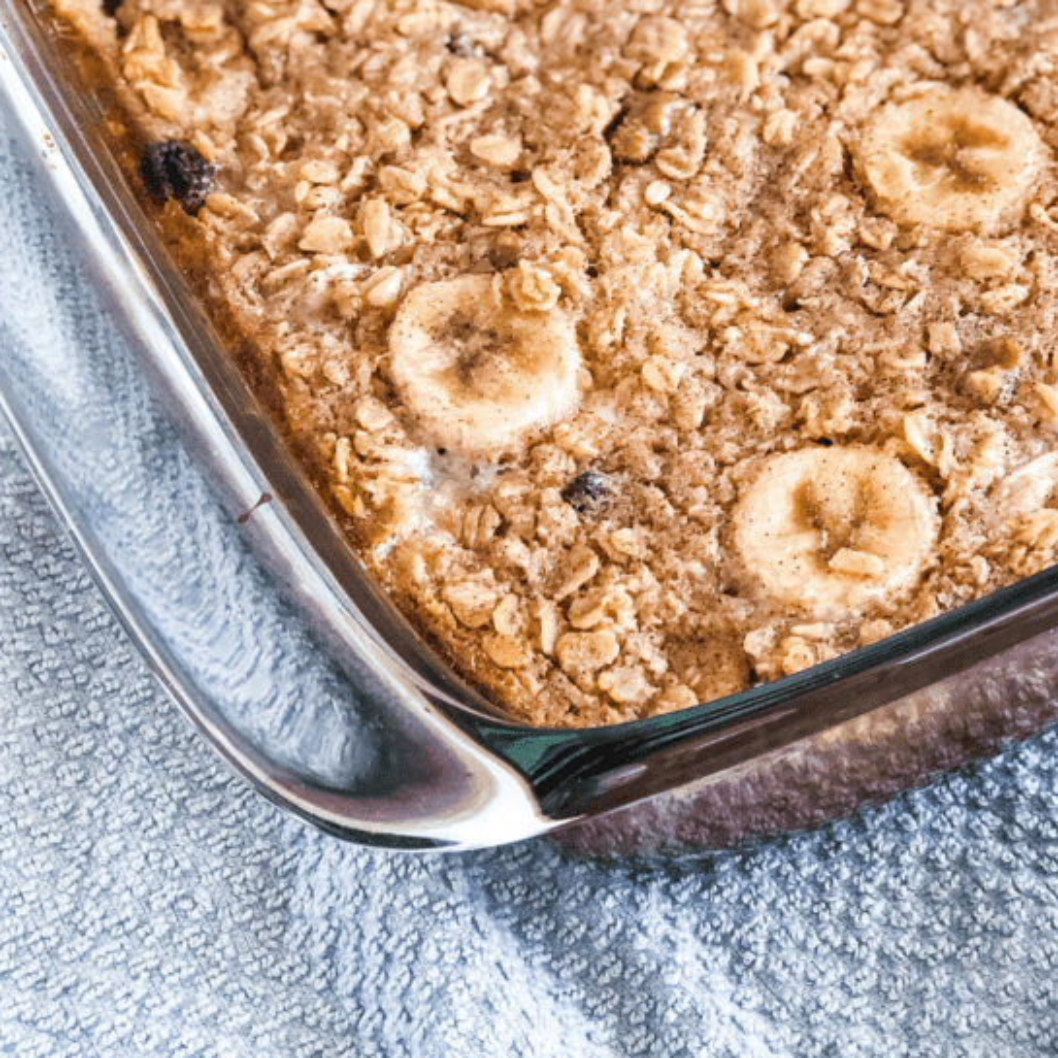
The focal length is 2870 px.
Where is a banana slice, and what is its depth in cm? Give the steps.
Pixel: (833, 529)
Endpoints: (734, 532), (934, 527)
Apparent size = √((934 − 734)² + (532 − 527)²) = 200 px
Real size ≈ 2.9 cm
Distance = focal length × real size / apparent size = 2870 × 2.9 / 200 = 41.6 cm
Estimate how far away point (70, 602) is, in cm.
44.8
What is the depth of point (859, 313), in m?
0.435
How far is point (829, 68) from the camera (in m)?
0.460
